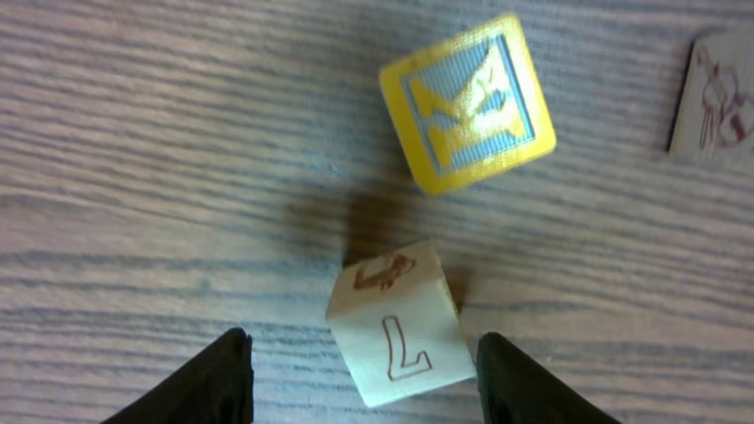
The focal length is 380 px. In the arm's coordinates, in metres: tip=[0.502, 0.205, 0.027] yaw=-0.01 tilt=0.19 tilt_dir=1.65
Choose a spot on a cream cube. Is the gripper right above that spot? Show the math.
Cream cube: at (391, 311)
Where the gripper would land: (372, 350)
Gap right in the picture ≈ 0.004 m
Gap up in the picture ≈ 0.011 m
Picture right, in the arm's axes = (cos(yaw), sin(yaw)) = (cos(-0.01), sin(-0.01)) = (1.000, -0.010)
Picture up, in the arm's axes = (-sin(yaw), cos(yaw)) = (0.010, 1.000)
Move = gap right × picture right + gap up × picture up = 0.004 × (1.000, -0.010) + 0.011 × (0.010, 1.000) = (0.004, 0.011) m
Goal = tip + move = (0.502, 0.205) + (0.004, 0.011) = (0.506, 0.216) m
Distance to move = √(0.004² + 0.011²) = 0.012 m
Lined up (within 0.02 m)? 0.012 < 0.02, so yes
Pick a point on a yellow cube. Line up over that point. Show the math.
Yellow cube: at (462, 92)
Where the gripper would land: (372, 350)
Gap right in the picture ≈ 0.017 m
Gap up in the picture ≈ 0.061 m
Picture right, in the arm's axes = (cos(yaw), sin(yaw)) = (cos(-0.01), sin(-0.01)) = (1.000, -0.010)
Picture up, in the arm's axes = (-sin(yaw), cos(yaw)) = (0.010, 1.000)
Move = gap right × picture right + gap up × picture up = 0.017 × (1.000, -0.010) + 0.061 × (0.010, 1.000) = (0.018, 0.061) m
Goal = tip + move = (0.502, 0.205) + (0.018, 0.061) = (0.520, 0.266) m
Distance to move = √(0.018² + 0.061²) = 0.064 m
Lined up already (within 0.02 m)? 0.064 ≥ 0.02, so no
